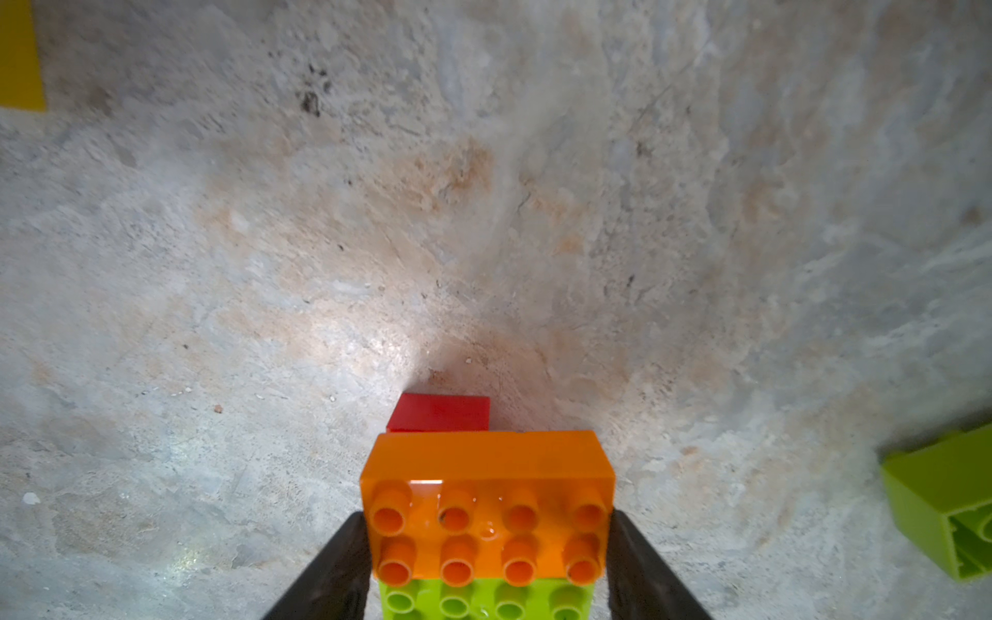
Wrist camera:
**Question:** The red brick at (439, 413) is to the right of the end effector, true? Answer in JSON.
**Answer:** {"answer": false}

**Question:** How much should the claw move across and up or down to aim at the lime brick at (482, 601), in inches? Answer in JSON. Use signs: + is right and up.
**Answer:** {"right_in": 0.0, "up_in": -0.6}

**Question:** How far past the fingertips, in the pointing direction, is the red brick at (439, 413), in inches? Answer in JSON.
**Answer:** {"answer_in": 1.3}

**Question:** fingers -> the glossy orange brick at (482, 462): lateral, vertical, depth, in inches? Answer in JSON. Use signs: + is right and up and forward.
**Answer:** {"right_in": 0.0, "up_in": 0.8, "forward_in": 0.1}

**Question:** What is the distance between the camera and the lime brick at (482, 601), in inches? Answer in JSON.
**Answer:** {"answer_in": 3.7}

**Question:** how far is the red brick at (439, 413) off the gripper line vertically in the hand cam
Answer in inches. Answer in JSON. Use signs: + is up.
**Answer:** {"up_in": 0.4}

